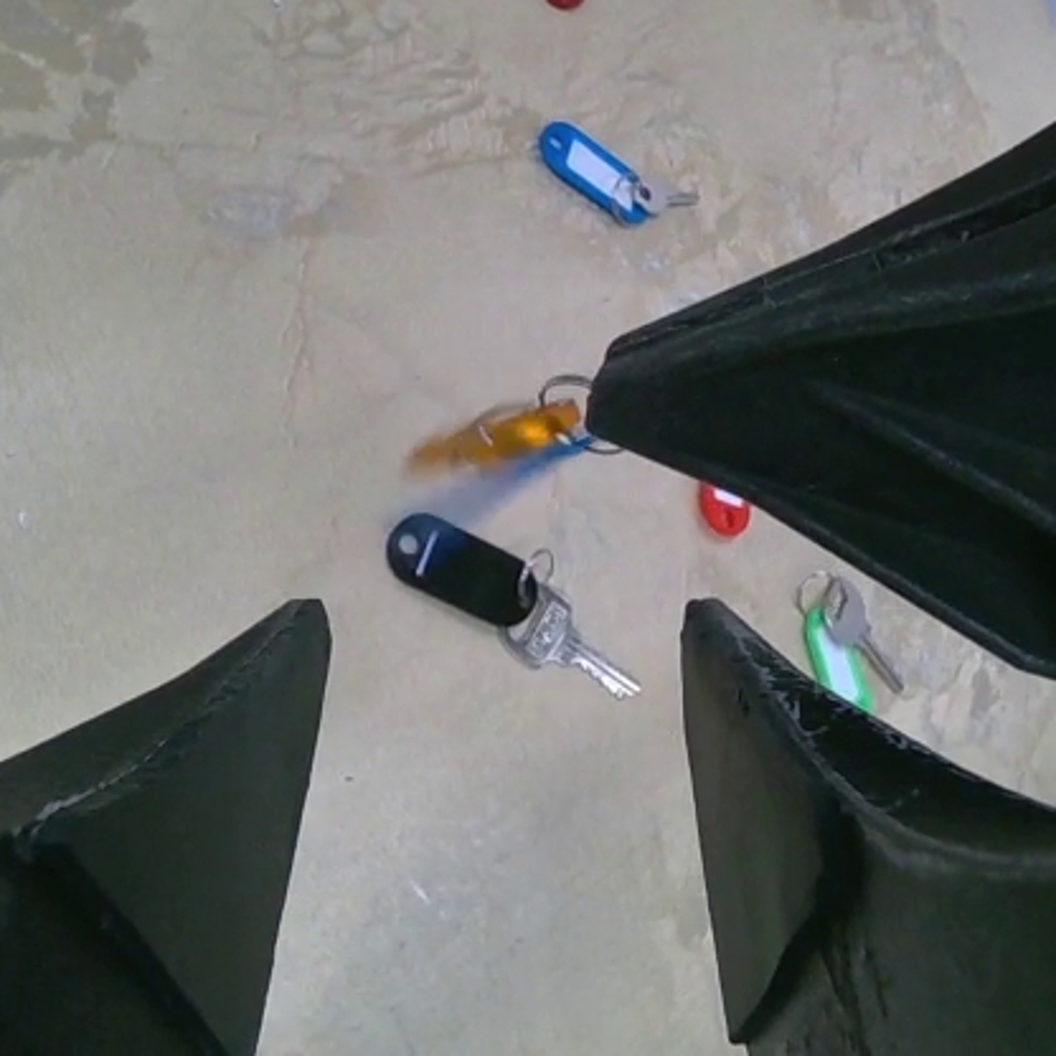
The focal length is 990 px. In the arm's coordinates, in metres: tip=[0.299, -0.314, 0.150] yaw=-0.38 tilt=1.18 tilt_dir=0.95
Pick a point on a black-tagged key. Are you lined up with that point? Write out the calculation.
Black-tagged key: at (435, 559)
Going straight down, the gripper lands at: (265, 673)
Gap right in the picture: about 0.047 m
Gap up in the picture: about 0.034 m
Picture right, in the arm's axes = (cos(yaw), sin(yaw)) = (cos(-0.38), sin(-0.38)) = (0.929, -0.371)
Picture up, in the arm's axes = (-sin(yaw), cos(yaw)) = (0.371, 0.929)
Move = gap right * picture right + gap up * picture up = 0.047 * (0.929, -0.371) + 0.034 * (0.371, 0.929) = (0.056, 0.014) m
Goal = tip + move = (0.299, -0.314) + (0.056, 0.014) = (0.355, -0.300) m
Distance to move = sqrt(0.056^2 + 0.014^2) = 0.058 m
Lined up (within 0.02 m)? 0.058 >= 0.02, so no
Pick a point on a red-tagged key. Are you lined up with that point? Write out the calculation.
Red-tagged key: at (724, 524)
Going straight down, the gripper lands at: (265, 673)
Gap right in the picture: about 0.155 m
Gap up in the picture: about 0.057 m
Picture right, in the arm's axes = (cos(yaw), sin(yaw)) = (cos(-0.38), sin(-0.38)) = (0.929, -0.371)
Picture up, in the arm's axes = (-sin(yaw), cos(yaw)) = (0.371, 0.929)
Move = gap right * picture right + gap up * picture up = 0.155 * (0.929, -0.371) + 0.057 * (0.371, 0.929) = (0.165, -0.005) m
Goal = tip + move = (0.299, -0.314) + (0.165, -0.005) = (0.464, -0.319) m
Distance to move = sqrt(0.165^2 + (-0.005)^2) = 0.165 m
Lined up (within 0.02 m)? 0.165 >= 0.02, so no
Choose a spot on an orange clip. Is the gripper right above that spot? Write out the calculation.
Orange clip: at (491, 440)
Going straight down, the gripper lands at: (265, 673)
Gap right in the picture: about 0.064 m
Gap up in the picture: about 0.073 m
Picture right, in the arm's axes = (cos(yaw), sin(yaw)) = (cos(-0.38), sin(-0.38)) = (0.929, -0.371)
Picture up, in the arm's axes = (-sin(yaw), cos(yaw)) = (0.371, 0.929)
Move = gap right * picture right + gap up * picture up = 0.064 * (0.929, -0.371) + 0.073 * (0.371, 0.929) = (0.087, 0.044) m
Goal = tip + move = (0.299, -0.314) + (0.087, 0.044) = (0.386, -0.270) m
Distance to move = sqrt(0.087^2 + 0.044^2) = 0.097 m
Lined up (within 0.02 m)? 0.097 >= 0.02, so no
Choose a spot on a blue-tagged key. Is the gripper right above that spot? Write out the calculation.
Blue-tagged key: at (572, 153)
Going straight down, the gripper lands at: (265, 673)
Gap right in the picture: about 0.089 m
Gap up in the picture: about 0.180 m
Picture right, in the arm's axes = (cos(yaw), sin(yaw)) = (cos(-0.38), sin(-0.38)) = (0.929, -0.371)
Picture up, in the arm's axes = (-sin(yaw), cos(yaw)) = (0.371, 0.929)
Move = gap right * picture right + gap up * picture up = 0.089 * (0.929, -0.371) + 0.180 * (0.371, 0.929) = (0.149, 0.134) m
Goal = tip + move = (0.299, -0.314) + (0.149, 0.134) = (0.448, -0.180) m
Distance to move = sqrt(0.149^2 + 0.134^2) = 0.200 m
Lined up (within 0.02 m)? 0.200 >= 0.02, so no
